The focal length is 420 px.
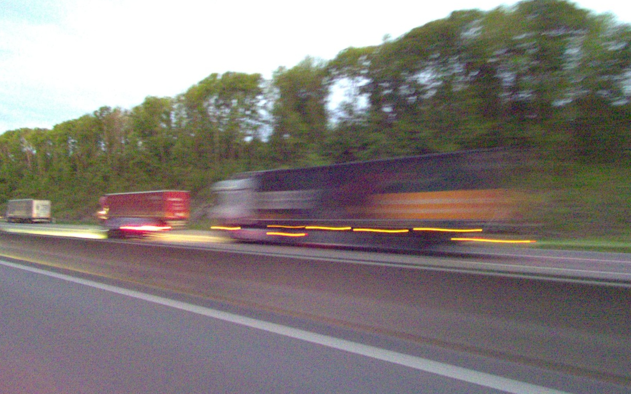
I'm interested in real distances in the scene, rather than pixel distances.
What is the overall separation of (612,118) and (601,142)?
10.2 ft

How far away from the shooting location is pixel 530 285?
168 inches

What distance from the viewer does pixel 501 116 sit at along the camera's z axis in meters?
57.3

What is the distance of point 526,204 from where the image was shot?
14682mm

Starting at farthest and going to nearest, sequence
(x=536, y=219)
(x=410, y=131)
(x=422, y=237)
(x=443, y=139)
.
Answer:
(x=410, y=131) → (x=443, y=139) → (x=422, y=237) → (x=536, y=219)

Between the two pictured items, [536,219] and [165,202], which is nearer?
[536,219]

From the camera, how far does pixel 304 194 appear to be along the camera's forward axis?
21181 millimetres

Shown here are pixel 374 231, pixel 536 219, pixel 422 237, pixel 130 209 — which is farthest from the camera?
pixel 130 209

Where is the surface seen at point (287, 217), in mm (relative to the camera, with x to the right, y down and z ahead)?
(-1463, 1048, 21885)

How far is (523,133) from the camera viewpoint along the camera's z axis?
5534cm

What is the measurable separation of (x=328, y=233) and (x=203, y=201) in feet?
193

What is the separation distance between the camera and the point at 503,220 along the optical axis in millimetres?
15130

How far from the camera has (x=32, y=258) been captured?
13285mm

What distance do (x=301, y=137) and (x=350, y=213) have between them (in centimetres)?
6151

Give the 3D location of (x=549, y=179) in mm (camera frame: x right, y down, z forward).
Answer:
(7812, -550, 14261)

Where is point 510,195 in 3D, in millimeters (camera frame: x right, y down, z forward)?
(6872, -37, 15008)

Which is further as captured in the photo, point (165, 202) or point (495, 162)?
point (165, 202)

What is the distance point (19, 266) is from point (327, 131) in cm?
6014

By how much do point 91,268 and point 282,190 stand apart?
1245cm

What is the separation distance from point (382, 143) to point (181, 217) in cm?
2986

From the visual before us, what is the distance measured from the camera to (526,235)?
15188 millimetres

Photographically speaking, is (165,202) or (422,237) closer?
(422,237)

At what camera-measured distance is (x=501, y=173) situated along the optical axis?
1525cm
